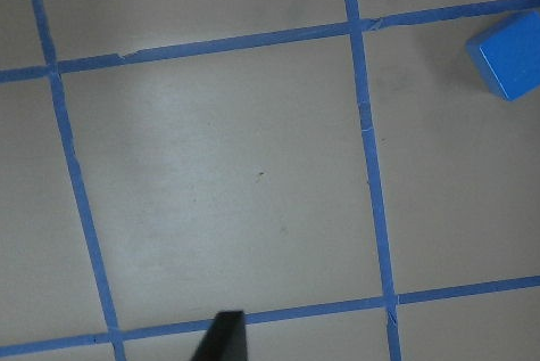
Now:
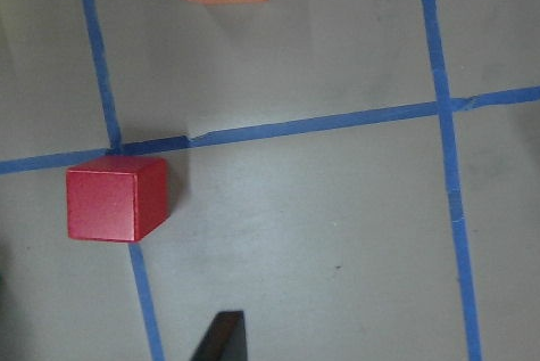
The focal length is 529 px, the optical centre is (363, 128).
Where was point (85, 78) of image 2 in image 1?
out of view
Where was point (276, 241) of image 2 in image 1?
[205, 151]
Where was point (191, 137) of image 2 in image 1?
[122, 54]
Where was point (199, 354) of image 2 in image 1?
on the gripper
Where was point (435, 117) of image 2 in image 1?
[347, 37]
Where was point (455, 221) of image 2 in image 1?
[365, 131]
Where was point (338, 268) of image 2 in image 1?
[261, 174]
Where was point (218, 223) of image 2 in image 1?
[150, 135]
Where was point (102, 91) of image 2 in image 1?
[36, 11]
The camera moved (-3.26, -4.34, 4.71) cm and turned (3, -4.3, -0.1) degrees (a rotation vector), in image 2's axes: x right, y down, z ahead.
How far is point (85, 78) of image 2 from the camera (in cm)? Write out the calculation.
In image 1: out of view, so can't triangulate
Estimated depth ≈ 39.0 cm
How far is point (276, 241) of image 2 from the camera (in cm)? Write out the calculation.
In image 1: (205, 151)
Lens distortion: small
Corrected for the turn = (205, 151) rotated by (-3, 4.3, 0.1) degrees = (247, 178)
Shift in y = 178 - 241 = -63 px
Pixels from centre = 178 - 128 = 50 px
Depth = (focal length × move down - pixels from centre × move ahead) / shift = (529 × (-4.34) - 50 × 4.71) / (-63) = (-2295.86 - 235.5) / (-63) = -2531.36 / (-63) = 40.2 cm
